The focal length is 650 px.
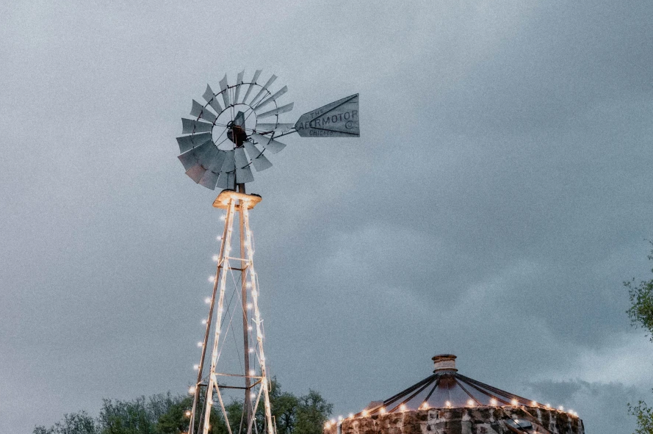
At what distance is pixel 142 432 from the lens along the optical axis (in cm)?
2804

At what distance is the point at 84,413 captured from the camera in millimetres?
31993

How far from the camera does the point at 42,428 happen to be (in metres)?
30.2

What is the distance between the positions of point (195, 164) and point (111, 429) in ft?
58.8

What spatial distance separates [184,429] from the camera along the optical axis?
28.1m

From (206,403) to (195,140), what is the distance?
5466mm

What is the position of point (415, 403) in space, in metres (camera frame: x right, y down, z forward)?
(1.61, 3.38, 11.85)

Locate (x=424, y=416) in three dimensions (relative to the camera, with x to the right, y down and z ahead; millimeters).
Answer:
(1646, 3364, 11008)

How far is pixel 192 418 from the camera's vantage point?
11.7 metres

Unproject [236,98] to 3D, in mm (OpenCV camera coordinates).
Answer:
(-2013, -2654, 14377)

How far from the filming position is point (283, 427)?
28915 mm

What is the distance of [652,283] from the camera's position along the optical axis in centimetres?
1446

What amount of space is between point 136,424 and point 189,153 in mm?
20653

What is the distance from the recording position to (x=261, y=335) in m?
12.9

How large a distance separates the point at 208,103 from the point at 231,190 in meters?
2.08

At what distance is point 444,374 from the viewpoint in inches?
516
